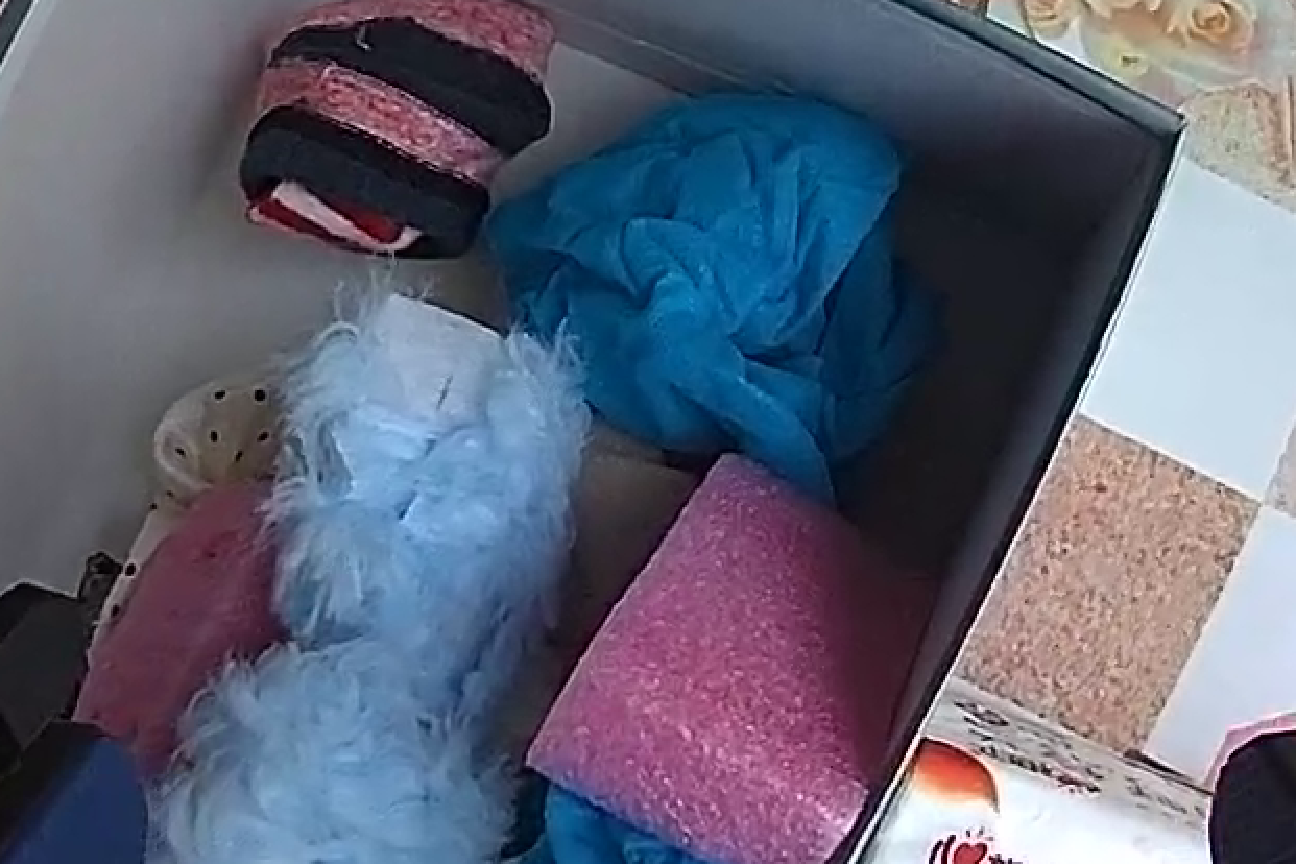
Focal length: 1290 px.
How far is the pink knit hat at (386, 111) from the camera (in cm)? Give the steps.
Physical size: about 6.1 cm
Edges: (257, 83), (532, 144)
Size in pixels = sqrt((532 - 257)^2 + (144 - 83)^2) = 282 px
Distance from the camera = focal length * physical size / size in pixels = 1290 * 6.1 / 282 = 27.9 cm
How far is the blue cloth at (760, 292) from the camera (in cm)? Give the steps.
Physical size: about 6.6 cm
Edges: (587, 395), (894, 213)
Size in pixels = sqrt((894 - 587)^2 + (395 - 213)^2) = 357 px
Distance from the camera = focal length * physical size / size in pixels = 1290 * 6.6 / 357 = 23.8 cm
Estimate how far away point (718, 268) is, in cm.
22.1
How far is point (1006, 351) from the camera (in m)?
0.27
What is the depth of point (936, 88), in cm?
21.9
